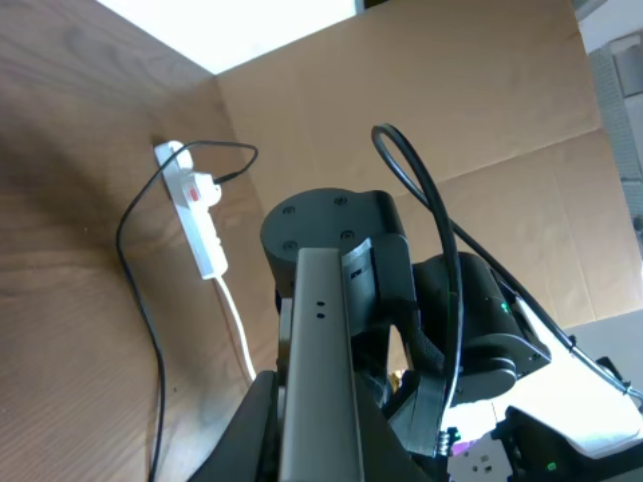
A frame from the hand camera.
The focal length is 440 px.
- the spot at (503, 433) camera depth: 0.42 m
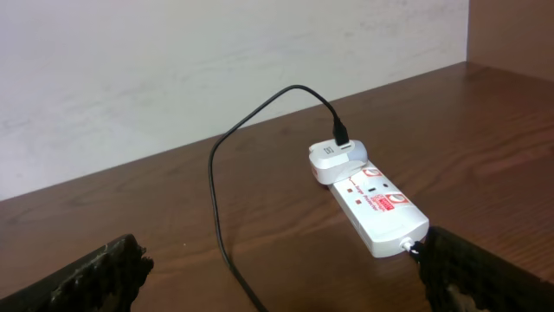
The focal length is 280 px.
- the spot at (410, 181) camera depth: 0.36 m
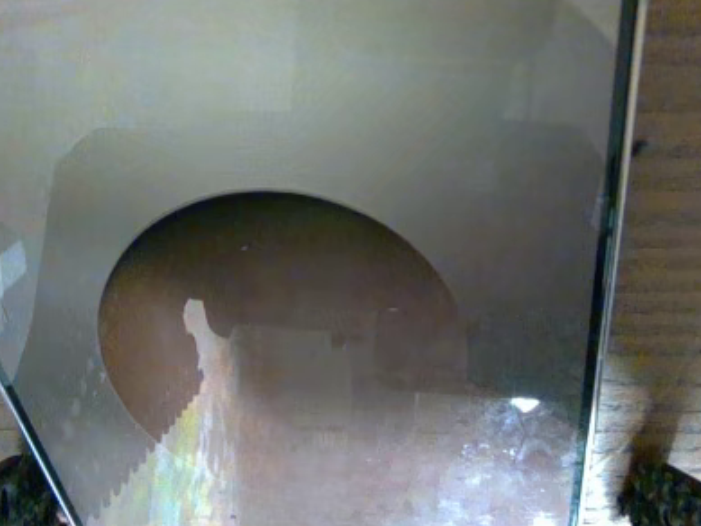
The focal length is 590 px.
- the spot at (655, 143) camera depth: 0.07 m
